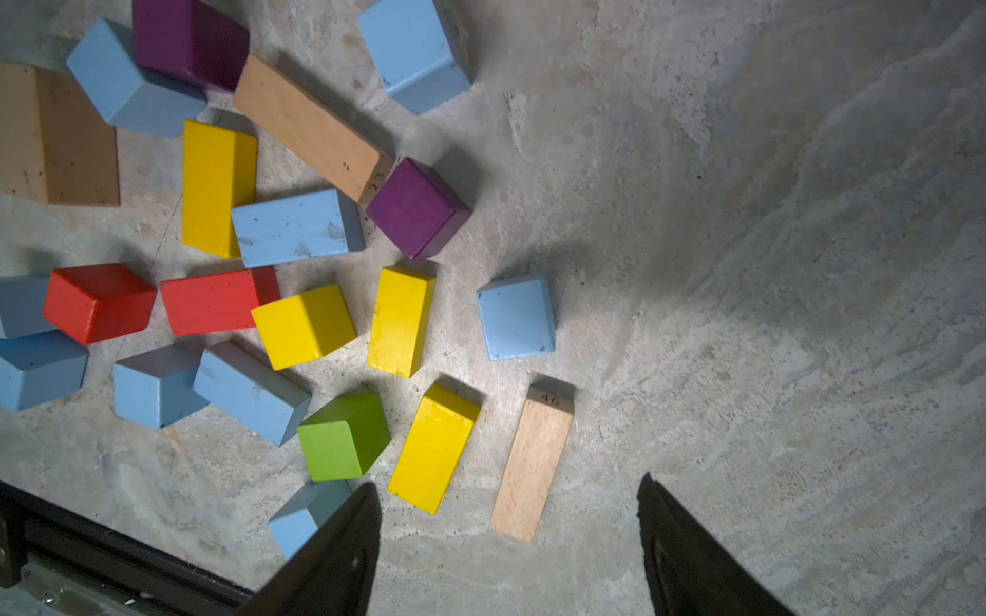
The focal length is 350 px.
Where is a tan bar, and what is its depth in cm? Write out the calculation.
Position in the image: (533, 458)
Opposite edges: (511, 536), (558, 380)
Apparent span = sqrt((558 - 511)**2 + (536 - 380)**2) = 163 px
Actual span ~ 8.5 cm
Depth = focal length * actual span / apparent span = 350 * 8.5 / 163 = 18.3 cm
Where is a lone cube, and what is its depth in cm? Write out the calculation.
Position in the image: (516, 317)
Opposite edges: (481, 323), (552, 311)
Apparent span = sqrt((552 - 481)**2 + (323 - 311)**2) = 72 px
Actual span ~ 3.1 cm
Depth = focal length * actual span / apparent span = 350 * 3.1 / 72 = 15.1 cm
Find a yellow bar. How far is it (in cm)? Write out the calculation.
Position in the image: (399, 320)
Opposite edges: (390, 373), (409, 271)
Apparent span = sqrt((409 - 390)**2 + (373 - 271)**2) = 104 px
Actual span ~ 5.2 cm
Depth = focal length * actual span / apparent span = 350 * 5.2 / 104 = 17.5 cm
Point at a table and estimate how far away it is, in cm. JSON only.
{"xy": [773, 267], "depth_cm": 15.7}
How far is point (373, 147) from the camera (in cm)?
16.1
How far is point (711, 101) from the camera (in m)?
0.148
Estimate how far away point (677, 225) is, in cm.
16.0
